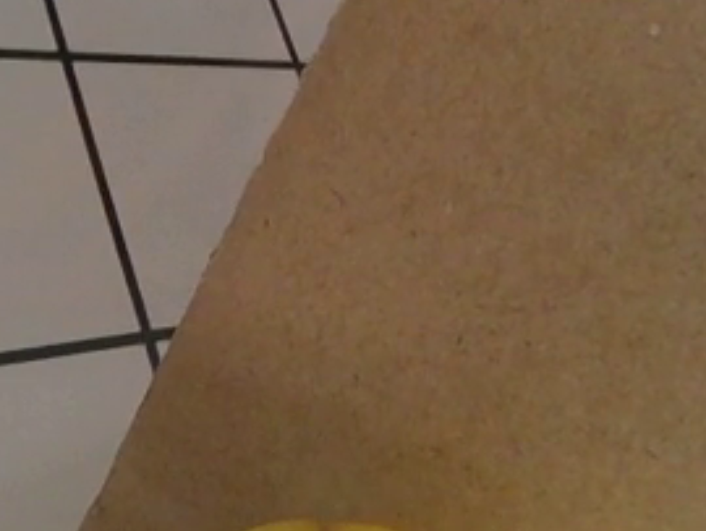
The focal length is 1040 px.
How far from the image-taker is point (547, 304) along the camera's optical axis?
8.9 cm

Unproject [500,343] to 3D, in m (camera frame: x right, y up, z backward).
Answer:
(0.013, -0.007, -0.091)

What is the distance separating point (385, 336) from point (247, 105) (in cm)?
29.3

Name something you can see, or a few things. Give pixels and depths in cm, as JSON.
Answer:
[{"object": "brown cardboard", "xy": [600, 241], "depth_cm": 8.7}]

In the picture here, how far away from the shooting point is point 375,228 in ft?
0.304

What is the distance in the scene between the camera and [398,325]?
0.305 feet

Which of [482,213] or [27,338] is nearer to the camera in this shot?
[482,213]

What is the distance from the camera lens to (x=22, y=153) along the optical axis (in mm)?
311

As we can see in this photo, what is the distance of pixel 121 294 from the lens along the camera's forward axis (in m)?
0.311

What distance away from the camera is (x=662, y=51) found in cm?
8.4

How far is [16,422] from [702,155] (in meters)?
0.230

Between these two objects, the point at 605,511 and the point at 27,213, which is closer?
the point at 605,511

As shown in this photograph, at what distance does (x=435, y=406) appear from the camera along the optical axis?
0.304 feet

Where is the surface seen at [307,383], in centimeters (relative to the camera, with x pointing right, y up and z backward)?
(-0.4, -1.1, -9.6)

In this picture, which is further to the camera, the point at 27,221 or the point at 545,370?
the point at 27,221

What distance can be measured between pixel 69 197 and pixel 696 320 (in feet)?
0.844

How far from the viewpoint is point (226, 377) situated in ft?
0.323
